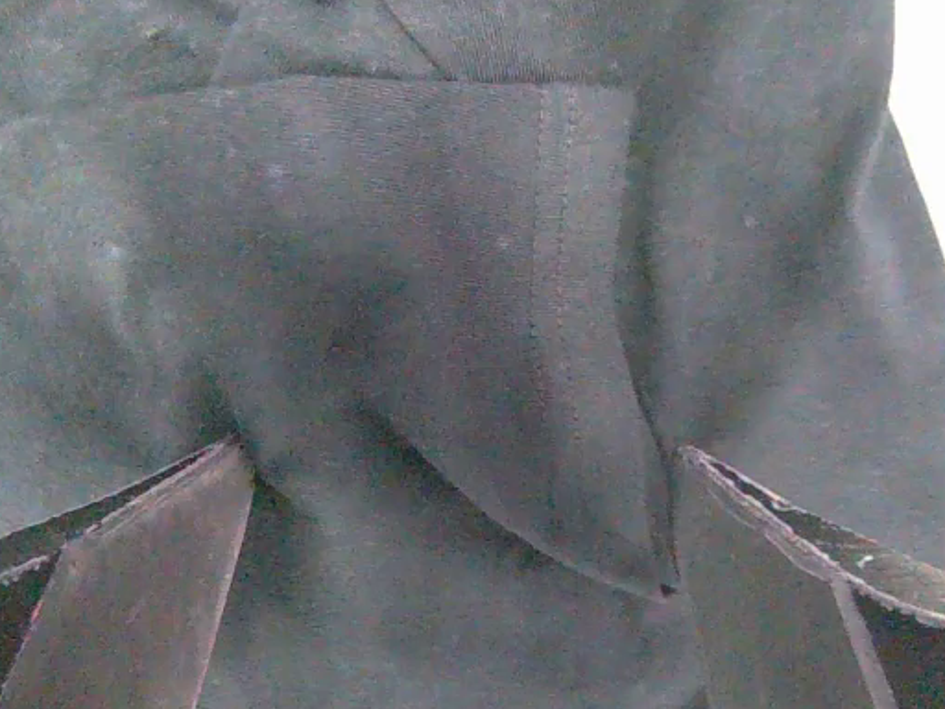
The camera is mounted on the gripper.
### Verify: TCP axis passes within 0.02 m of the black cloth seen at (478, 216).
No.

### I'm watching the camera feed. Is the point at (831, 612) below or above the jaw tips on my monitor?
Below.

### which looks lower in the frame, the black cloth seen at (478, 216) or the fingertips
The fingertips.

